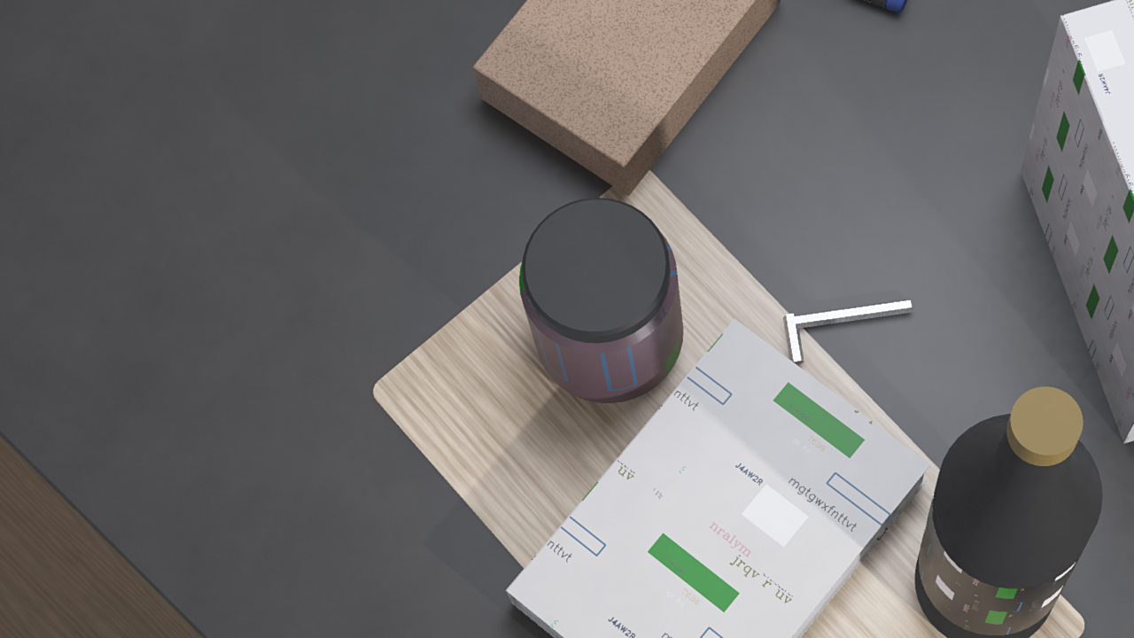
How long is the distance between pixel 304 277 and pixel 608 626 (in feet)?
0.921

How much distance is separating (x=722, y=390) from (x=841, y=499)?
0.289ft

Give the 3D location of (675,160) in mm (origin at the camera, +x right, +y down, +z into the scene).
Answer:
(63, -92, 1359)

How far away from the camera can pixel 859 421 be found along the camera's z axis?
1262mm

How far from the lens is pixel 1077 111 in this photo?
1.172 m

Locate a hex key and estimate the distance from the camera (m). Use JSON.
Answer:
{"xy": [835, 317], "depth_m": 1.311}

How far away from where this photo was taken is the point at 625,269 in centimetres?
121.6

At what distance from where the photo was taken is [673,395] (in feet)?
4.186

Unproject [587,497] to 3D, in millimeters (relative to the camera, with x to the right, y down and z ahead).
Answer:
(11, 96, 1261)

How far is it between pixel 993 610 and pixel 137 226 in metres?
0.549

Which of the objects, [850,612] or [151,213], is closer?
[850,612]

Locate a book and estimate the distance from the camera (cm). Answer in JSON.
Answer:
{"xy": [725, 509], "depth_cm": 125.2}

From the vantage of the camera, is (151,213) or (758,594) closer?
(758,594)

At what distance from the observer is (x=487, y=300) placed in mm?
1339

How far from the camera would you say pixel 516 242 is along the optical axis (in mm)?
1350

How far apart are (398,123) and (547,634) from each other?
0.320 meters

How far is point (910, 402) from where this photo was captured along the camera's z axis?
4.263 feet

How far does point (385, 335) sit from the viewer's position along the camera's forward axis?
1.338 m

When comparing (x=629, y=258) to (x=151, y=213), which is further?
(x=151, y=213)
